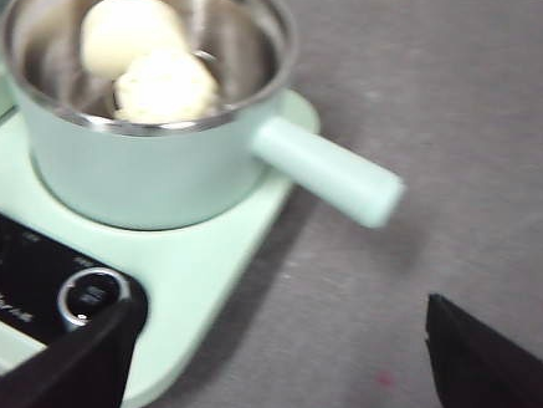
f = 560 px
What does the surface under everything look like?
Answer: It is a plain, dull grey surface.
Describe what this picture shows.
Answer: A pale green pot holding two whitish, rounded items sits on a matching pale green base with a black control panel and a knob, with dark gripper fingers at the lower edges of the view.
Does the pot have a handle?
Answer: Yes, the pot has a handle sticking out from its side.
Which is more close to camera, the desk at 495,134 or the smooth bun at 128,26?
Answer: The smooth bun is nearer the lens.
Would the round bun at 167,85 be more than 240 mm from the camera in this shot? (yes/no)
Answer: yes
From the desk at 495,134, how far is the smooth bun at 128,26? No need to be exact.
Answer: Approximately 337 mm.
